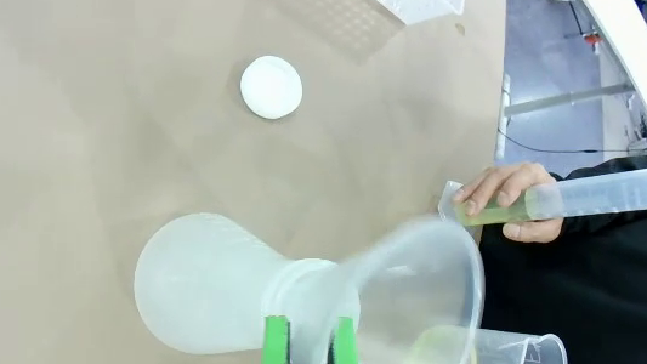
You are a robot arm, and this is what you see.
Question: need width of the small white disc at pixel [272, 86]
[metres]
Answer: 0.056 m

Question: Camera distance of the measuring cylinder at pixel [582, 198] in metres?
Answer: 0.317 m

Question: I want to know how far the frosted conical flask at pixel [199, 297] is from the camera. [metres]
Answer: 0.330 m

